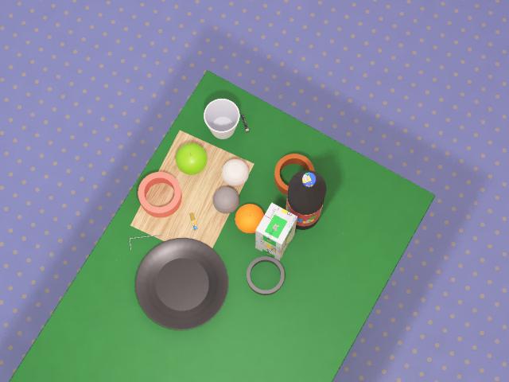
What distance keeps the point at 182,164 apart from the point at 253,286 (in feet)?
1.153

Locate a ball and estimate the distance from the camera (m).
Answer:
(235, 173), 2.572 m

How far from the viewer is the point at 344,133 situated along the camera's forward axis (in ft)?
10.874

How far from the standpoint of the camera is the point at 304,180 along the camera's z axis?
231.5 cm

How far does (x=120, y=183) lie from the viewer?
3269 mm

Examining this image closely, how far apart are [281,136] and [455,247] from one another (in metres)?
0.840

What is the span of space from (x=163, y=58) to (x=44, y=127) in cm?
44.5

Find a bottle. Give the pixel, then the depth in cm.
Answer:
(306,198), 236.0 cm

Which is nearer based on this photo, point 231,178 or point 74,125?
point 231,178

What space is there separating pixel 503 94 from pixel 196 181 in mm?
1224

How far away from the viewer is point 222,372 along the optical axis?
2510 millimetres

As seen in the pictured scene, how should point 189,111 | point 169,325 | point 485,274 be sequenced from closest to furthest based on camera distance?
point 169,325 → point 189,111 → point 485,274

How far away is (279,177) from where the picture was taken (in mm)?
2591

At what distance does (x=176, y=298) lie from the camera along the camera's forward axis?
2.553 m

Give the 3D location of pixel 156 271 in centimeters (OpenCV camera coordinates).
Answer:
(-24.3, 20.0, 256.8)

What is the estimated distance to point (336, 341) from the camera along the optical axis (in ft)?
8.302

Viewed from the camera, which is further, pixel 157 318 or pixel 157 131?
pixel 157 131

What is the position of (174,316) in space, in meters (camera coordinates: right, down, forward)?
(-0.195, 0.306, 2.535)

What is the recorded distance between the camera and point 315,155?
265.6 cm
